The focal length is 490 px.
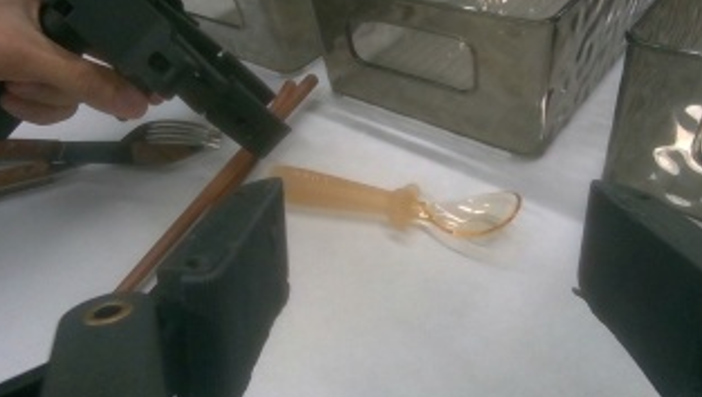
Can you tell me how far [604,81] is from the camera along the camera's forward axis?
0.913ft

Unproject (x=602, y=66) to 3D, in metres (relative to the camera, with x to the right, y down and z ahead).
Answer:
(0.144, -0.076, 0.265)

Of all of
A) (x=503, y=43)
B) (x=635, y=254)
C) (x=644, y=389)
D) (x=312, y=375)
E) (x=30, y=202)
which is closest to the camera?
(x=635, y=254)

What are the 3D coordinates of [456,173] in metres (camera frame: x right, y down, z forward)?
(0.055, -0.013, 0.248)

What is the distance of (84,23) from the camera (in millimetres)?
206

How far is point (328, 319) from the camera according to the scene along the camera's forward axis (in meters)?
0.20

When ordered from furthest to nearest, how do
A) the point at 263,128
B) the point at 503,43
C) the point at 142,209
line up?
the point at 142,209
the point at 263,128
the point at 503,43

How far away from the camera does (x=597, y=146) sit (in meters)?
0.24

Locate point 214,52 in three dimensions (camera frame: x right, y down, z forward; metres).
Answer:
(-0.080, -0.086, 0.290)

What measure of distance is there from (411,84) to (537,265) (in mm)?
121

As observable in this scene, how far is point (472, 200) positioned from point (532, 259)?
43 millimetres

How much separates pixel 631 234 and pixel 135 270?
218mm

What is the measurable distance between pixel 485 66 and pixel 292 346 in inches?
5.91

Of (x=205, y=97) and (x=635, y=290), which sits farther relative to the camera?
(x=205, y=97)

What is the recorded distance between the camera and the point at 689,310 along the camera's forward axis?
0.226 feet

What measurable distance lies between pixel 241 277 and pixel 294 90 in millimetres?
254

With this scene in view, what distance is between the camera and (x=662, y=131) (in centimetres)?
18.2

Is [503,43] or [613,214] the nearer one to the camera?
[613,214]

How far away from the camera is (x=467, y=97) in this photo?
0.24 meters

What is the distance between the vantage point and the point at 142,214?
0.27 metres

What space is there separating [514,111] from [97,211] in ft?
0.76

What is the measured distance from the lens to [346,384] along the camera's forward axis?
0.18m

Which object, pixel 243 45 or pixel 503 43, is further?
pixel 243 45
